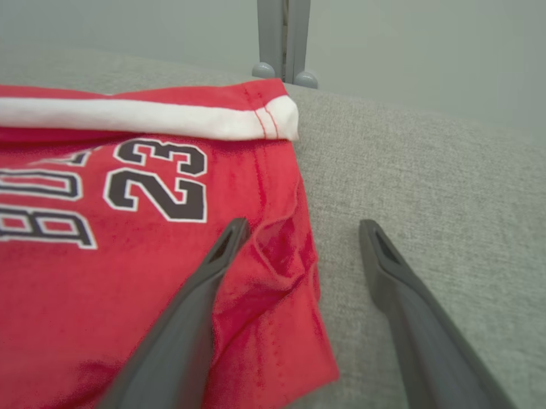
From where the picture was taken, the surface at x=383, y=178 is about 4.7 inches away.
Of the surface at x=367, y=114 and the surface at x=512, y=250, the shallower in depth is the surface at x=512, y=250.
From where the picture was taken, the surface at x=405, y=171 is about 4.8 inches away.
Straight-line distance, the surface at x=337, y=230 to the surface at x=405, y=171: 1.8 inches.
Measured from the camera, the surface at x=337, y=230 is 4.1 inches away.
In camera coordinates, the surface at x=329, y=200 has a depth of 4.4 inches.
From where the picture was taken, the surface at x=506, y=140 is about 5.5 inches away.
